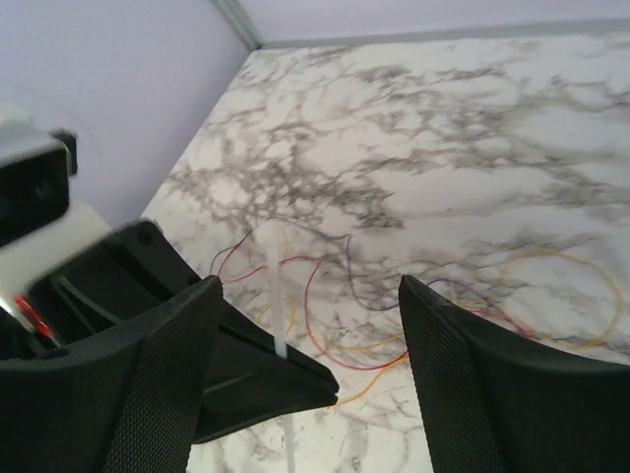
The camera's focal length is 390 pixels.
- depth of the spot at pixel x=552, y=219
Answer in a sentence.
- The spot at pixel x=552, y=219 appears at a camera distance of 39.7 cm.
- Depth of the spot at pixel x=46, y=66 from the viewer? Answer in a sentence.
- Measured from the camera, the spot at pixel x=46, y=66 is 64.2 cm away.
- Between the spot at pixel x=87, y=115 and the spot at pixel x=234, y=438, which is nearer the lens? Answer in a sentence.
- Of the two, the spot at pixel x=234, y=438 and the spot at pixel x=87, y=115, the one nearest the camera is the spot at pixel x=234, y=438.
